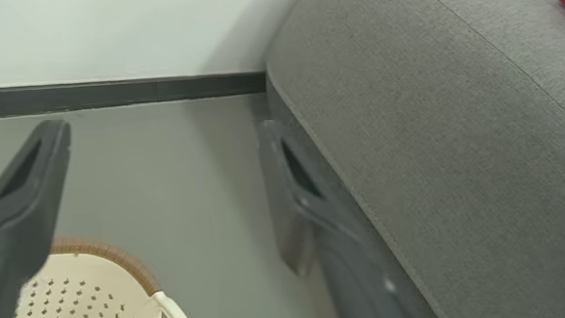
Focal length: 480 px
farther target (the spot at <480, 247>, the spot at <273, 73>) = the spot at <273, 73>
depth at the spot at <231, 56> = 699 mm
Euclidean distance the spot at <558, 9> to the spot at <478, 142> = 194 mm
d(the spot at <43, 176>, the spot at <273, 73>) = 583 mm
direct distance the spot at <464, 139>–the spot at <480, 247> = 99 mm
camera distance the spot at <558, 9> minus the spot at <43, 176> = 475 mm
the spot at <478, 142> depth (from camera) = 480 mm
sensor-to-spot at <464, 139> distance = 487 mm
